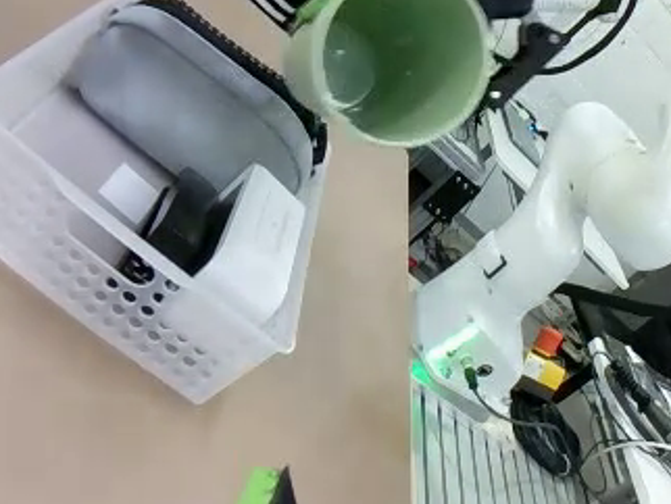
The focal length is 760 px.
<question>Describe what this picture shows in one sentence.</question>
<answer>A white plastic basket holding a grey case and a white box sits on a tan table, with a light green cup near the top and a white robot arm on the right.</answer>
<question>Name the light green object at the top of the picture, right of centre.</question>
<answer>It is a light green cup.</answer>
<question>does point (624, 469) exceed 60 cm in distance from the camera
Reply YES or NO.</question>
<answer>YES</answer>
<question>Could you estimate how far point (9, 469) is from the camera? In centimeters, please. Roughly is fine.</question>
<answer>Roughly 35 cm</answer>
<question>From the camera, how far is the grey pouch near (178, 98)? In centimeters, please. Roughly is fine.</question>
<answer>Roughly 55 cm</answer>
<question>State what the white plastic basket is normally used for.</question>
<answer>Storing and carrying items</answer>
